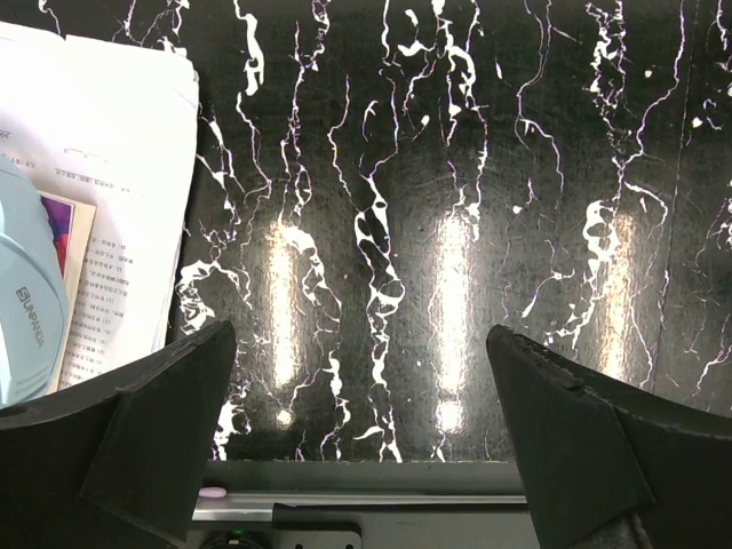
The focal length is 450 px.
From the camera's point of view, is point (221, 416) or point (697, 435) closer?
point (697, 435)

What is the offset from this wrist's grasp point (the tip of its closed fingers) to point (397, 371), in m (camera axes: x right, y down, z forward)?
(0.024, 0.050, 0.188)

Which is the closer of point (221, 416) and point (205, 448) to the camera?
point (205, 448)

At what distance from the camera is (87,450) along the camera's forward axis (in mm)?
72

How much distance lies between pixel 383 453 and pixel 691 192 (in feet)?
0.972

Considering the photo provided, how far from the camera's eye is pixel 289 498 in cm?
36.0

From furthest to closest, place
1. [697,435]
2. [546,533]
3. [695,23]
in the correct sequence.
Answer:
[695,23], [546,533], [697,435]

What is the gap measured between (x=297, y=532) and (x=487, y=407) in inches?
7.13

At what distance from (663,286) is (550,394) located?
0.284 meters

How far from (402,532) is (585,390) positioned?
32.2 cm

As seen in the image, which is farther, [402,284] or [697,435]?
[402,284]

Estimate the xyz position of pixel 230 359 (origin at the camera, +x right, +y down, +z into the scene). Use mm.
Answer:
(-45, 27, 146)

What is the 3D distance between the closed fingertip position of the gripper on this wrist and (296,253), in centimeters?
18.5

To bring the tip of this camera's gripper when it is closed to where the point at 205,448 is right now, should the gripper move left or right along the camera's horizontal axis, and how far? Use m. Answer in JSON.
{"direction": "left", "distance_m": 0.043}

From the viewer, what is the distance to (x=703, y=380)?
1.101 ft

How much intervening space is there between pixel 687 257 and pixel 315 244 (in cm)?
27.1

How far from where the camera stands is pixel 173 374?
10.2 cm

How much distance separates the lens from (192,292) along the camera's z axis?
32.9 centimetres

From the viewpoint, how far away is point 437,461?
348 millimetres

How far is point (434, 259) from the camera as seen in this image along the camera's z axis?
323mm

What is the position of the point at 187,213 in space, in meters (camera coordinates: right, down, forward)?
(-0.130, -0.047, 0.320)

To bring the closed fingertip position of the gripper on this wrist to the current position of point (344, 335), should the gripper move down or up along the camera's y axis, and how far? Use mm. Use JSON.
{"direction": "down", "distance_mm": 23}

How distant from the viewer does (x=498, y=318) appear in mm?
330

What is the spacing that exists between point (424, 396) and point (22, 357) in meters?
0.258

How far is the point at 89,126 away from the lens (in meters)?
0.306

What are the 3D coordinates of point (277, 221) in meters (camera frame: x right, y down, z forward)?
(-0.065, -0.041, 0.320)

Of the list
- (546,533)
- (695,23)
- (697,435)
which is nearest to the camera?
(697,435)
